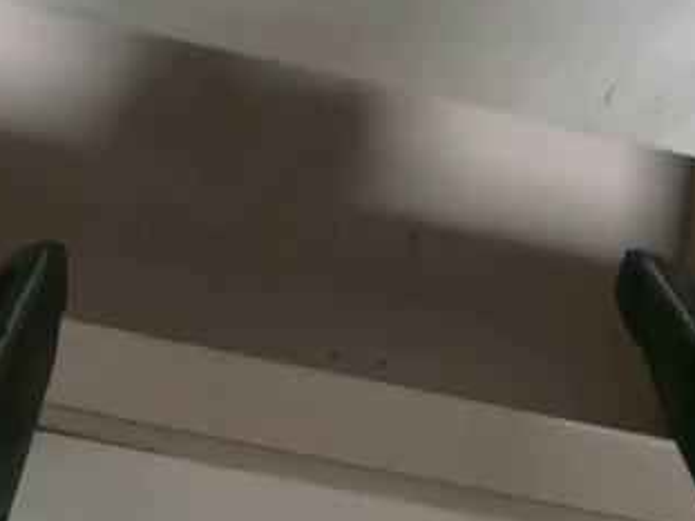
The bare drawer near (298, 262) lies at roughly 32.7 centimeters from the camera.
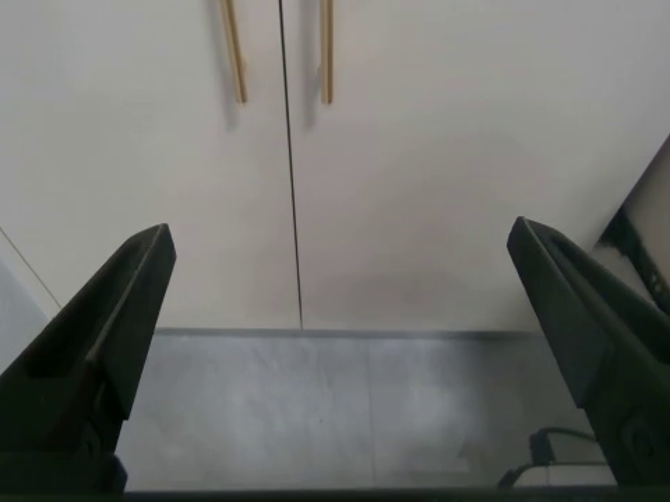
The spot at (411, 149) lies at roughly 49.8 centimeters from the camera.
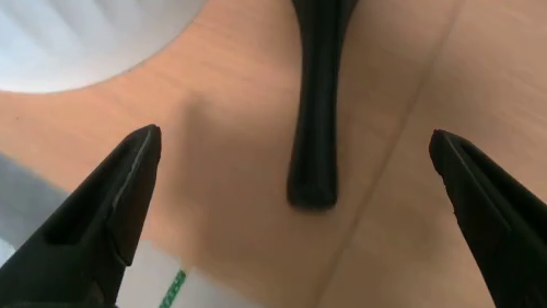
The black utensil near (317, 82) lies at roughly 17.6 centimeters from the camera.
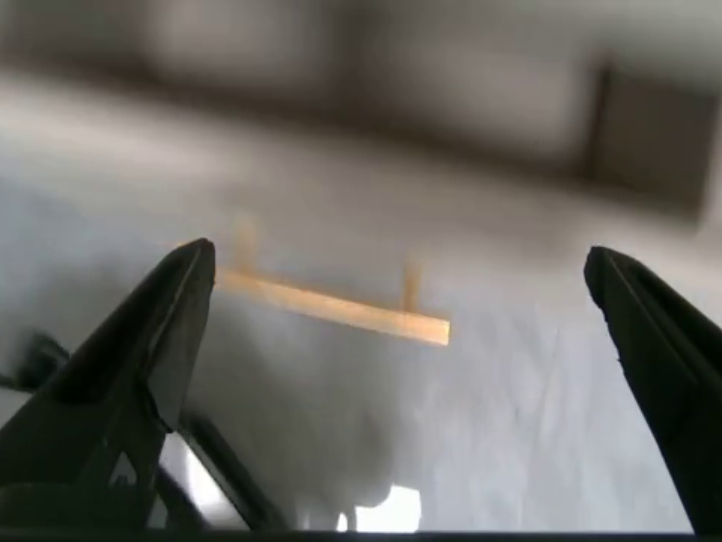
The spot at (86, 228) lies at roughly 71.8 centimeters from the camera.
